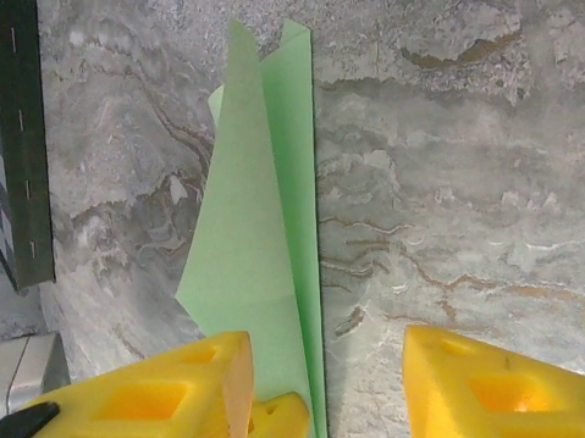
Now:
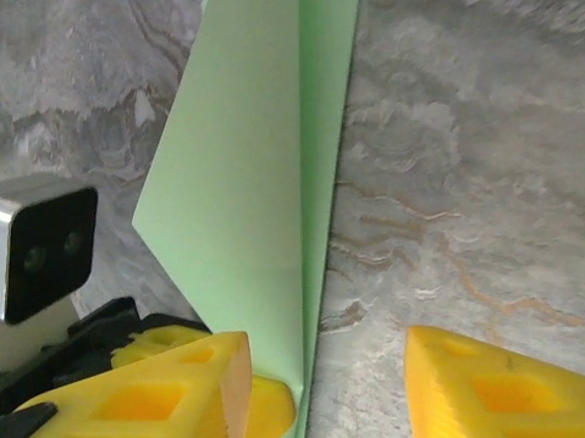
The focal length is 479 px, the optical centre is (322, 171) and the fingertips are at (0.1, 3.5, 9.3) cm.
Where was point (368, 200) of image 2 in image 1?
[348, 228]
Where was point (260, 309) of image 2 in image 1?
[273, 332]
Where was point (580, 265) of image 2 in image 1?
[486, 244]
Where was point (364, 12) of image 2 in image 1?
[318, 95]
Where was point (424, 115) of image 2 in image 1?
[371, 160]
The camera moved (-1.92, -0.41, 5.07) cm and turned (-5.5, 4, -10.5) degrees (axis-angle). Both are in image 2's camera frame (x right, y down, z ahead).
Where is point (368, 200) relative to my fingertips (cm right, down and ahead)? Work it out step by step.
In image 1: (348, 228)
Lens distortion: small
With the camera's turn undone = (348, 228) rotated by (5.5, -4, 10.5) degrees = (308, 183)
Parallax in x = 308 - 368 = -60 px
Pixels from centre = 308 - 322 = -14 px
Depth = (focal length * move right - pixels from centre * move ahead) / parallax = (479 * (-1.92) - (-14) * 5.07) / (-60) = (-919.68 - (-70.98)) / (-60) = -848.7 / (-60) = 14.1 cm
Right of the camera = (x - centre x) * depth / focal length = (368 - 322) * 14.1 / 479 = 1.4 cm
Down from the camera = (y - centre y) * depth / focal length = (200 - 171) * 14.1 / 479 = 0.9 cm
Offset = (right, down, depth) - fingertips = (1.4, 0.9, 14.1) - (0.1, 3.5, 9.3) = (1.3, -2.6, 4.8) cm
Between the fingers? no
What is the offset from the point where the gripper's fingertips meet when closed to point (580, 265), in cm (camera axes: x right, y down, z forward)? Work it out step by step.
In image 1: (486, 244)
Lens distortion: small
With the camera's turn undone = (486, 244) rotated by (5.5, -4, 10.5) degrees = (437, 221)
Parallax in x = 437 - 580 = -143 px
Pixels from centre = 437 - 322 = 115 px
Depth = (focal length * move right - pixels from centre * move ahead) / parallax = (479 * (-1.92) - 115 * 5.07) / (-143) = (-919.68 - 583.05) / (-143) = -1502.73 / (-143) = 10.5 cm
Right of the camera = (x - centre x) * depth / focal length = (580 - 322) * 10.5 / 479 = 5.7 cm
Down from the camera = (y - centre y) * depth / focal length = (265 - 171) * 10.5 / 479 = 2.1 cm
Offset = (right, down, depth) - fingertips = (5.7, 2.1, 10.5) - (0.1, 3.5, 9.3) = (5.6, -1.4, 1.2) cm
Between the fingers? no
